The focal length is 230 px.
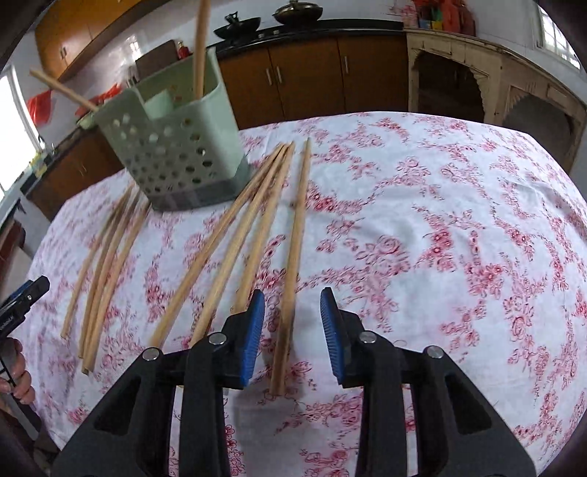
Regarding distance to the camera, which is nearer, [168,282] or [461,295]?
[461,295]

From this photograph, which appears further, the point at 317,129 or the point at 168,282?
the point at 317,129

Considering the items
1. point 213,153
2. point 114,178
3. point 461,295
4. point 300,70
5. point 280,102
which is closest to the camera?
point 461,295

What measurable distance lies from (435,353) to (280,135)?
300 millimetres

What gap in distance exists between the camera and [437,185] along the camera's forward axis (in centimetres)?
18.5

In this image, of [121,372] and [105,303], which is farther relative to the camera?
[105,303]

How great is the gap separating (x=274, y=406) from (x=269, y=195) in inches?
6.86

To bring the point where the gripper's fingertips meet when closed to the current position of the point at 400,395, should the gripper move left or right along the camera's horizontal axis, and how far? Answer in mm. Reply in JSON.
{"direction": "right", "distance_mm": 30}

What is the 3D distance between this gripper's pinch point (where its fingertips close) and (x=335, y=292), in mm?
29

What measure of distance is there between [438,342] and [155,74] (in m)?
0.329

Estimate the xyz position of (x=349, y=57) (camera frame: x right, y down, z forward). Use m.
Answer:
(0.310, -1.008, 0.931)

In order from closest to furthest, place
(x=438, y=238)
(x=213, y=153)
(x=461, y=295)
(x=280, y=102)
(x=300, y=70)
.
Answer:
(x=461, y=295) → (x=438, y=238) → (x=213, y=153) → (x=300, y=70) → (x=280, y=102)

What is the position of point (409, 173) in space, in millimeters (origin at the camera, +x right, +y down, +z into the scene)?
(118, -66, 202)

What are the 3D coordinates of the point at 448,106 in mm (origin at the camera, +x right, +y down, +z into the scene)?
(698, -590, 708)

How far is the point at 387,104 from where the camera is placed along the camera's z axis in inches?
45.30

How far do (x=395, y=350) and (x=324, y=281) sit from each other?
0.082m

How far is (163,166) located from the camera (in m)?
0.182

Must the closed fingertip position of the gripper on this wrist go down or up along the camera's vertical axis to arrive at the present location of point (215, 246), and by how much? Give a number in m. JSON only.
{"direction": "up", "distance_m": 0.030}

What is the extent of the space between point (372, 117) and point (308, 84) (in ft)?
3.504

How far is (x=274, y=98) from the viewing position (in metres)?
1.161

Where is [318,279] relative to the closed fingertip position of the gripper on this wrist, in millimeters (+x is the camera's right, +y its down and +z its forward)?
(16, -9, 20)

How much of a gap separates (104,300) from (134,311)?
0.189 feet

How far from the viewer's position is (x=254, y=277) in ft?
0.519

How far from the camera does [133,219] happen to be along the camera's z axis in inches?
9.50

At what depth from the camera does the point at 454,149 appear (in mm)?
220

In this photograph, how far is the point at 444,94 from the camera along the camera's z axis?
0.796 m

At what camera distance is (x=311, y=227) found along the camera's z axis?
179mm
